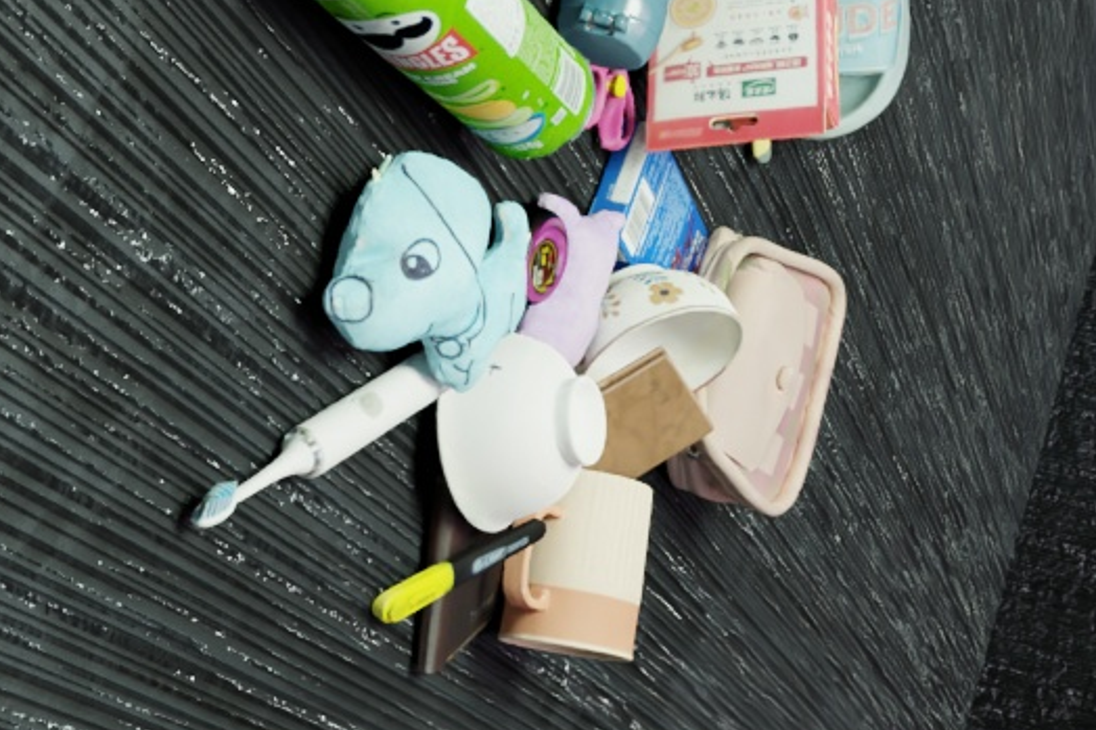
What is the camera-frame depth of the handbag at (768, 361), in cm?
136.7
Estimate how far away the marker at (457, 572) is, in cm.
107.0
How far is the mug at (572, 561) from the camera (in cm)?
116.1
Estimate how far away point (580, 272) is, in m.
1.12
